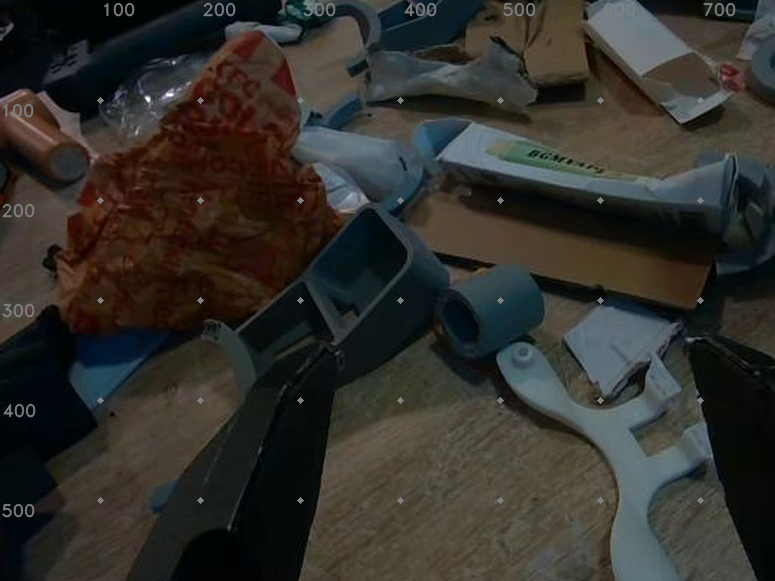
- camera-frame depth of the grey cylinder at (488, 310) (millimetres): 211
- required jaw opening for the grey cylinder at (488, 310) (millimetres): 29
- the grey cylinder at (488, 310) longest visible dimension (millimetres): 41
